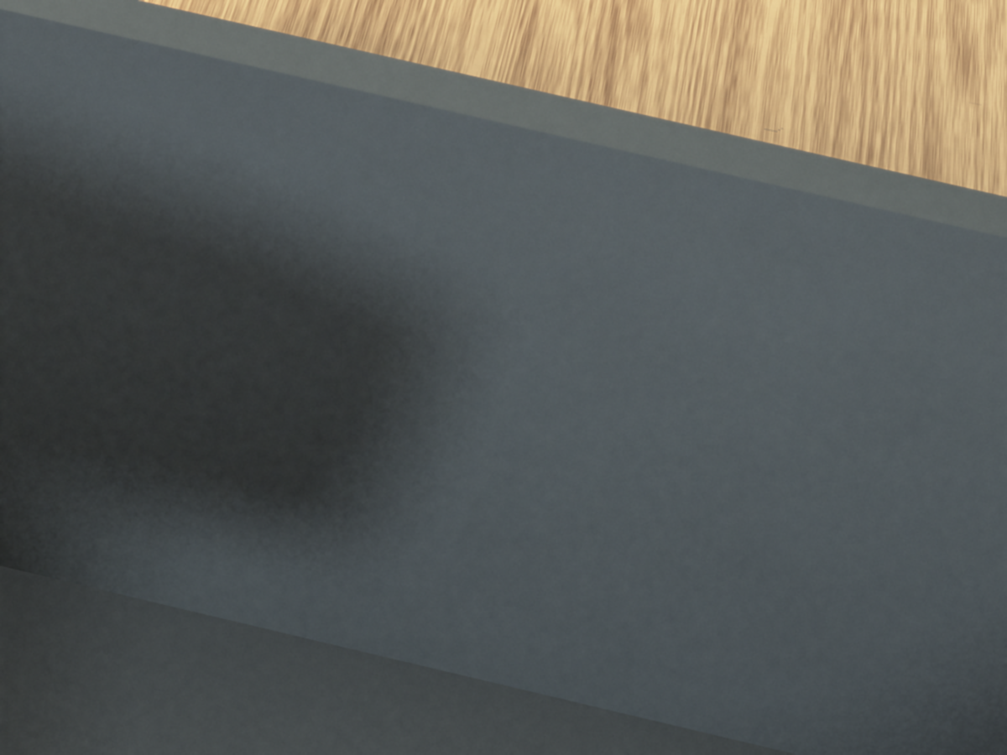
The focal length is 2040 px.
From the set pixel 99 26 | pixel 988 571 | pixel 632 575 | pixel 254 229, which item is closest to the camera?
pixel 99 26

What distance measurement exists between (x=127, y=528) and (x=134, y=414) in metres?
0.041

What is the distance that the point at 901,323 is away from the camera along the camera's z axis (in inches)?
12.73

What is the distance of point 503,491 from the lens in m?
0.382

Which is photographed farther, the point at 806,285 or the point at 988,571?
the point at 988,571

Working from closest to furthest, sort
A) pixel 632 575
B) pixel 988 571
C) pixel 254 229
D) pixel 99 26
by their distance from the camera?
1. pixel 99 26
2. pixel 254 229
3. pixel 988 571
4. pixel 632 575

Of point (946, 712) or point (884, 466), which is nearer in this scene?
point (884, 466)

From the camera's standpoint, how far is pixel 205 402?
0.379 meters

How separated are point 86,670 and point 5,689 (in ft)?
0.056

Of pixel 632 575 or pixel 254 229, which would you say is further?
pixel 632 575

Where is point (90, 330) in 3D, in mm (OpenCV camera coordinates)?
(-75, -8, 369)

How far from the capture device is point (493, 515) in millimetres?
389

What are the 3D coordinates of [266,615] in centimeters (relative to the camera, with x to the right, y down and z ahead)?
(-5.1, 5.1, 43.6)

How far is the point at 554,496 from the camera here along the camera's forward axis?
380mm

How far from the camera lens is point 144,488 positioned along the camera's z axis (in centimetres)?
40.6

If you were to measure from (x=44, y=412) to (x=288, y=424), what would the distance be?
5.0 centimetres

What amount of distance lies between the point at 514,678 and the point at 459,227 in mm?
140

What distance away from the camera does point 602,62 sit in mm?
561

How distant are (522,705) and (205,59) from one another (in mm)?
180

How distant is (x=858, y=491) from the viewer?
360 mm

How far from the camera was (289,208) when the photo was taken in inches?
13.05

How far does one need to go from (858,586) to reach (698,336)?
0.243ft

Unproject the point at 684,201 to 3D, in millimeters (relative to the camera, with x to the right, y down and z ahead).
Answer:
(28, -27, 312)
